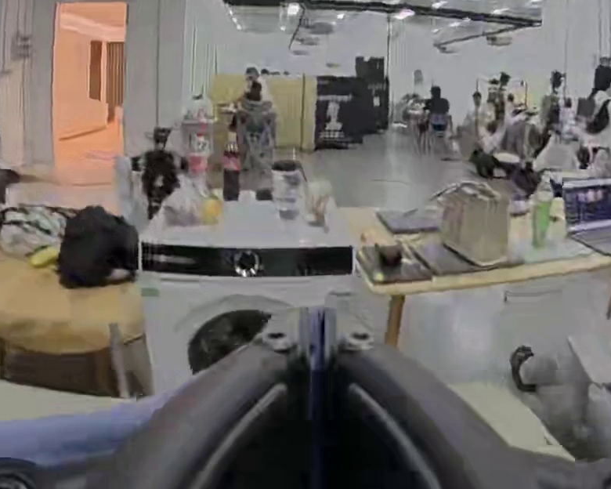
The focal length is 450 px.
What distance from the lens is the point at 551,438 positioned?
82.1 centimetres

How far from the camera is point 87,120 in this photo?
586.0 centimetres

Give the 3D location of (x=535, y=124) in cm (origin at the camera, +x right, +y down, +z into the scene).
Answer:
(284.6, -133.3, 487.3)

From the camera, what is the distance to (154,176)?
7.582ft

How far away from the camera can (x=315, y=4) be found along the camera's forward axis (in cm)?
739.8

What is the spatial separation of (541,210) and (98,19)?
6.16 metres

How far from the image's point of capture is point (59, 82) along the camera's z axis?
17.411 feet

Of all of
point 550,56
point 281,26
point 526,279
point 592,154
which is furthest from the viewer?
point 281,26

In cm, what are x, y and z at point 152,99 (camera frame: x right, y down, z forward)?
(-206.1, -184.8, 546.5)

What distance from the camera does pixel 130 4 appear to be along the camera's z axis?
4976mm

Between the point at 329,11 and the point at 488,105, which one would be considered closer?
the point at 488,105

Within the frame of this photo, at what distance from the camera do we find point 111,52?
5.53 meters

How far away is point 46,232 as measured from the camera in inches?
47.80

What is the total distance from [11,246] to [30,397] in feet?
1.62

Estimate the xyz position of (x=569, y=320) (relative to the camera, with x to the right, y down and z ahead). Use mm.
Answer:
(1492, 523, 2299)

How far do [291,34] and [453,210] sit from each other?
7415mm

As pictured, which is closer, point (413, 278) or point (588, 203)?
point (413, 278)

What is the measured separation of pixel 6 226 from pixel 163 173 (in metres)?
1.21

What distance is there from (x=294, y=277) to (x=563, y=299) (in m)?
2.13

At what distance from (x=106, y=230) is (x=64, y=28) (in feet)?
18.66

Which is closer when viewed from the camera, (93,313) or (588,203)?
(93,313)

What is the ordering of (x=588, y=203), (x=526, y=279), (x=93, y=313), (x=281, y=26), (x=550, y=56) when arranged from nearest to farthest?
(x=93, y=313)
(x=526, y=279)
(x=588, y=203)
(x=550, y=56)
(x=281, y=26)

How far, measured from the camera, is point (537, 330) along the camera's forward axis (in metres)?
2.26
